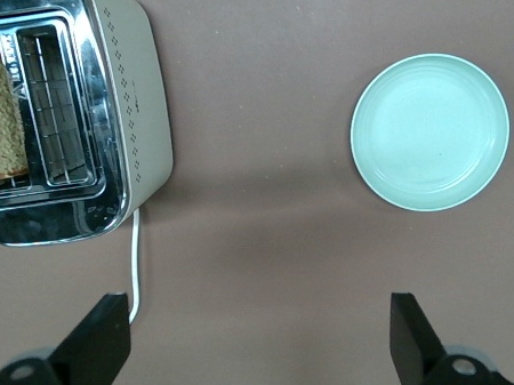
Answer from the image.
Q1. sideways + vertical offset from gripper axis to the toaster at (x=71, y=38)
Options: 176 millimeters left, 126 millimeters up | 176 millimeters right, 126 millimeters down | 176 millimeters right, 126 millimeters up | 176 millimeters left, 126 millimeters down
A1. 176 millimeters left, 126 millimeters up

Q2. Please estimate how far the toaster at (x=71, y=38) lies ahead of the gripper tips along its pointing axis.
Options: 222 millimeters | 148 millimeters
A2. 222 millimeters

